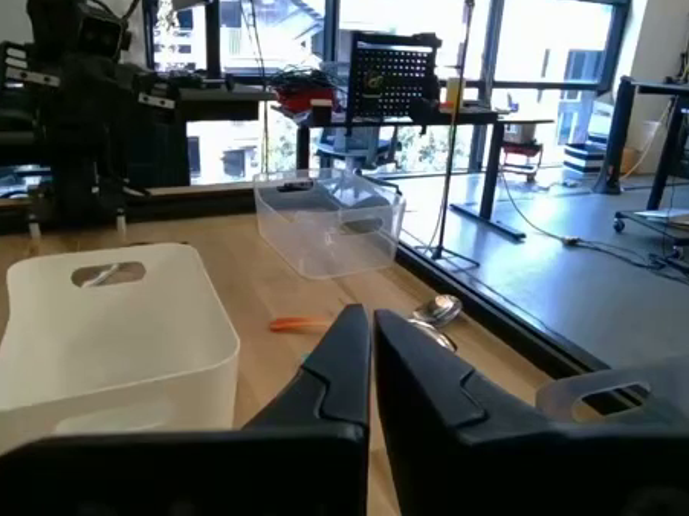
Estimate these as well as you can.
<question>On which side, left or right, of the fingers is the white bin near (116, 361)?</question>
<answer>left</answer>
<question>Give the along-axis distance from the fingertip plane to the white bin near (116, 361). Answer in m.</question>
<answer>0.238 m</answer>
